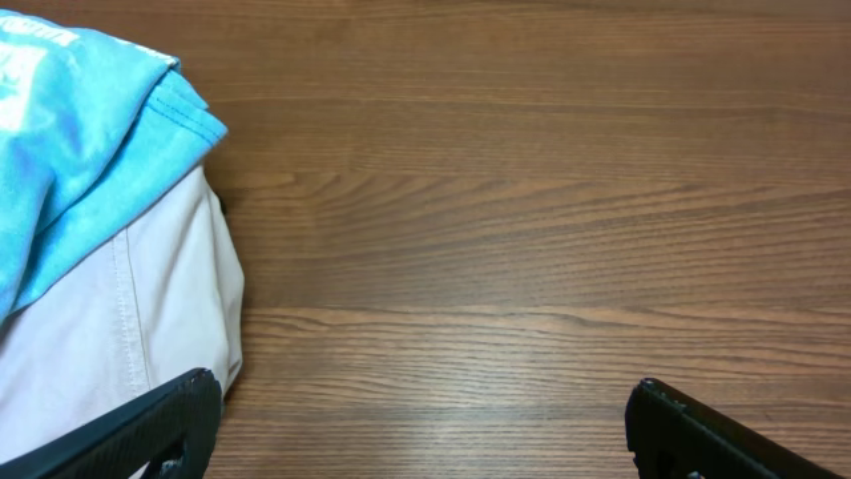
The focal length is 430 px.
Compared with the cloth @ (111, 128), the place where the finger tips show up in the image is lower.
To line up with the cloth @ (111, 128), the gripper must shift left.
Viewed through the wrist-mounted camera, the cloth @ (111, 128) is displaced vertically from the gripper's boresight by 2.2cm up.
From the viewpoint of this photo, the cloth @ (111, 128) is 24.5cm away.
